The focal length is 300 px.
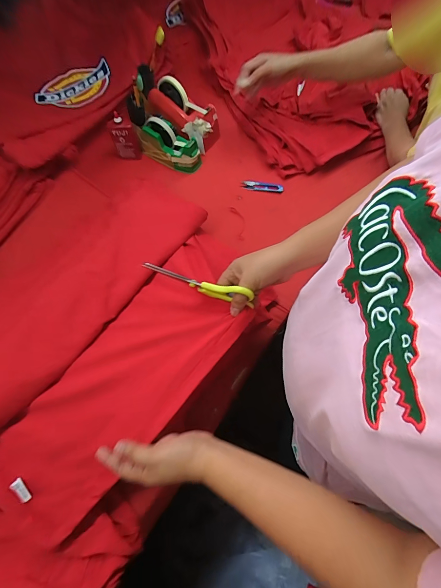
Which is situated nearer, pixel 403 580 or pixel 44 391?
pixel 403 580

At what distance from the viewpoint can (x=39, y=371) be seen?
1.539ft

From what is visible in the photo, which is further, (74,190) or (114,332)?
(74,190)

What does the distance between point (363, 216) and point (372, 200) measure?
0.016 meters

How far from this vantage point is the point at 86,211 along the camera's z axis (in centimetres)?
69.3

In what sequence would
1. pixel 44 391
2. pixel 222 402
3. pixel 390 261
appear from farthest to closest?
pixel 222 402 > pixel 44 391 > pixel 390 261

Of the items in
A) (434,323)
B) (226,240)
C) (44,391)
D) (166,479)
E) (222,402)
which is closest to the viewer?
(434,323)

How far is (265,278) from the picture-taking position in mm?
448

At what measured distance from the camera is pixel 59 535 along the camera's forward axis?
0.428 meters

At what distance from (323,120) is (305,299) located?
0.625m

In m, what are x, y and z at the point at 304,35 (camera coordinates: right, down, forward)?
(0.265, -0.814, 0.941)

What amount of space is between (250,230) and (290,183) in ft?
0.568

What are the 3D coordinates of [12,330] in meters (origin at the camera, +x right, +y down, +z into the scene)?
(-0.346, 0.061, 0.499)

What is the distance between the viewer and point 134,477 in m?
0.405

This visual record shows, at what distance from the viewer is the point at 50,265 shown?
0.589 meters

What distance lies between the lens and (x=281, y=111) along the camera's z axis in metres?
0.800

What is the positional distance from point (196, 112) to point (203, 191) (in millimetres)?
193

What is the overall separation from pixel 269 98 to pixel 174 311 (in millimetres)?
647

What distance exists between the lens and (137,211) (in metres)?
0.590

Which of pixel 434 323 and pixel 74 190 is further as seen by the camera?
pixel 74 190

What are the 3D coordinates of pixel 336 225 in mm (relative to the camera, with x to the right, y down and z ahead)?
(174, -102, 447)

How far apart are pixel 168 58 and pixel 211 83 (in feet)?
0.570

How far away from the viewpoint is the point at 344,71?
2.287ft
